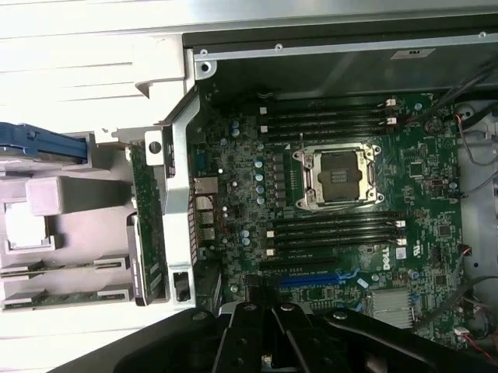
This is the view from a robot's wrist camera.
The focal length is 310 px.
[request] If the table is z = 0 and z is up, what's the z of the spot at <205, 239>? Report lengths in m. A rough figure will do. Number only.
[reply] 0.03
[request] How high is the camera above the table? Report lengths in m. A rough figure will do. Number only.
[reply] 0.37
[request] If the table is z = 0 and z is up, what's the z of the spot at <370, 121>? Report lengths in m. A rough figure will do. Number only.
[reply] 0.02
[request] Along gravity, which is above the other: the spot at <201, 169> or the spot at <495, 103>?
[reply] spot at <201, 169>
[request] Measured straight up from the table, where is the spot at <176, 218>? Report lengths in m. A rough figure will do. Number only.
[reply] 0.17
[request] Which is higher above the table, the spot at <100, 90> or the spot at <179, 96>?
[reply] spot at <179, 96>
